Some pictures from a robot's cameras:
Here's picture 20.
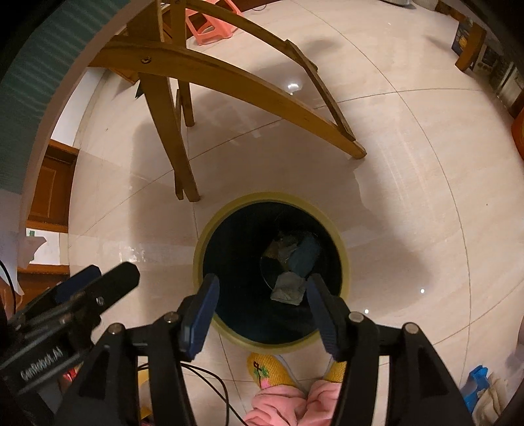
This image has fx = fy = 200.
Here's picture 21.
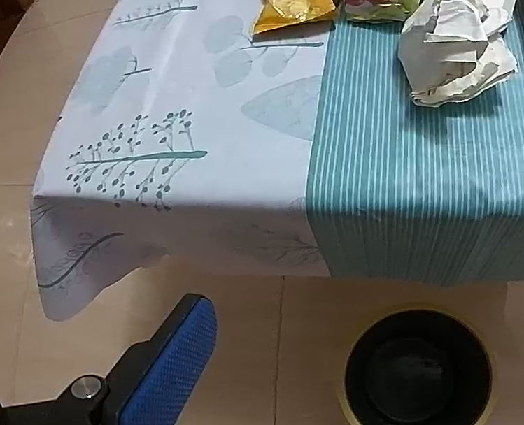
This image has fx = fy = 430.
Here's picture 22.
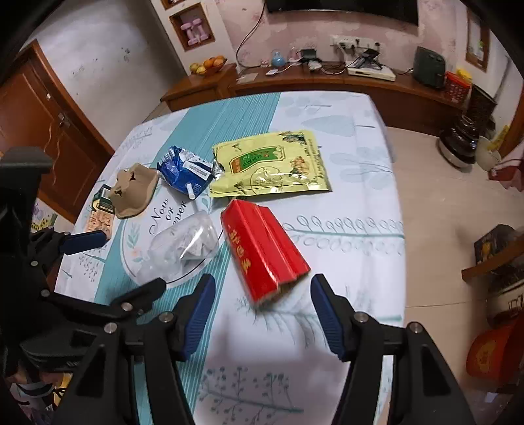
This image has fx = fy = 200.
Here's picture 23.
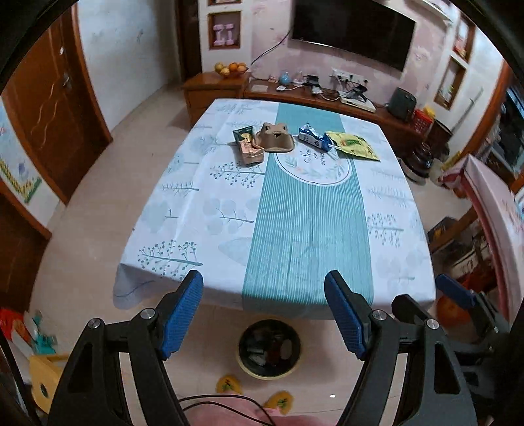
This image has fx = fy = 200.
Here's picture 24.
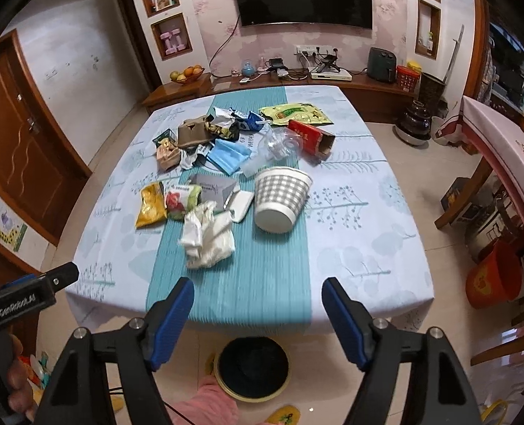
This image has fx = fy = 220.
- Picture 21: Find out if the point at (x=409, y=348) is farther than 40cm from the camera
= yes
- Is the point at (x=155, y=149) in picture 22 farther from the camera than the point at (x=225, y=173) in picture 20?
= no
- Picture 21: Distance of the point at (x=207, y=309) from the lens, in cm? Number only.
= 11.4
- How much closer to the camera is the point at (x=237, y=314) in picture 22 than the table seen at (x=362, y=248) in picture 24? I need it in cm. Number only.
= 8.8
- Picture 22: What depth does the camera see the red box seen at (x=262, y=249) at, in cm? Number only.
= 15.4
